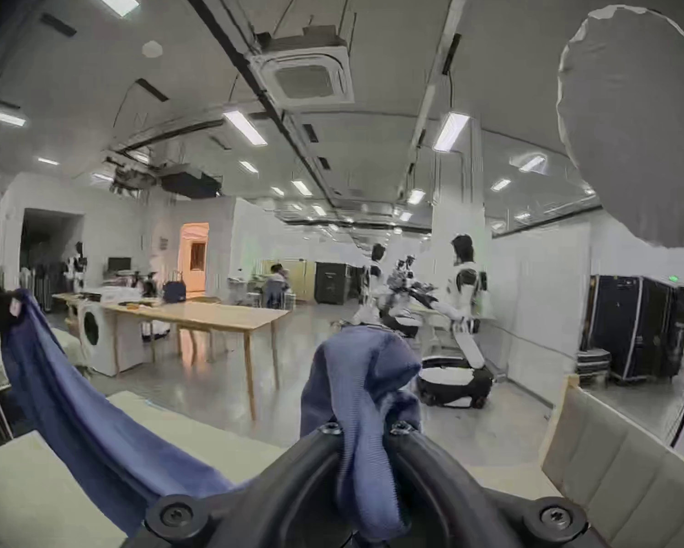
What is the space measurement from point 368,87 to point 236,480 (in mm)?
6291

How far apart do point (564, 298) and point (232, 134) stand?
28.659 feet

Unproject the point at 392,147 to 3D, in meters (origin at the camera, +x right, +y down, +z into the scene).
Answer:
(1.433, -3.845, 7.159)

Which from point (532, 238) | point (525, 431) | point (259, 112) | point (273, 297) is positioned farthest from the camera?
point (273, 297)

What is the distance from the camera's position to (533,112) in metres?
3.99

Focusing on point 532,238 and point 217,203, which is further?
point 217,203

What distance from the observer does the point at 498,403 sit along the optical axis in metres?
1.95

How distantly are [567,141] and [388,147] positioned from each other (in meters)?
7.33

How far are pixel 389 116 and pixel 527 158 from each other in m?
4.14

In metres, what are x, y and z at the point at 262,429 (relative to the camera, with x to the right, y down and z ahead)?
(-0.594, 1.089, 1.580)

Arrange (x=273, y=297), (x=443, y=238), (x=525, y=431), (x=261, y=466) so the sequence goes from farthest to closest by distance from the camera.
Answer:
1. (x=273, y=297)
2. (x=443, y=238)
3. (x=525, y=431)
4. (x=261, y=466)

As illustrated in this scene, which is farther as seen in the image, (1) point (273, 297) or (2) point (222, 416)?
(1) point (273, 297)

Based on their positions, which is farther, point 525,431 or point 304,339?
point 304,339

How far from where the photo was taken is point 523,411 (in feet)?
5.68

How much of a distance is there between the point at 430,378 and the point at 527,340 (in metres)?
1.28

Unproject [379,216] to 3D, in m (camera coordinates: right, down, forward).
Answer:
(1.223, -1.955, 8.603)

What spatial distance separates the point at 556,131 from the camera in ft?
13.93

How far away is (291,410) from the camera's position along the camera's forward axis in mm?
1920

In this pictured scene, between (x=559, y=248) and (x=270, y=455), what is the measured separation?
278.0 cm

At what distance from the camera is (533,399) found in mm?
1943

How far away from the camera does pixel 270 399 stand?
2067 millimetres

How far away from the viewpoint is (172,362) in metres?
2.56

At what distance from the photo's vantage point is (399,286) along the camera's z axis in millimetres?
3569
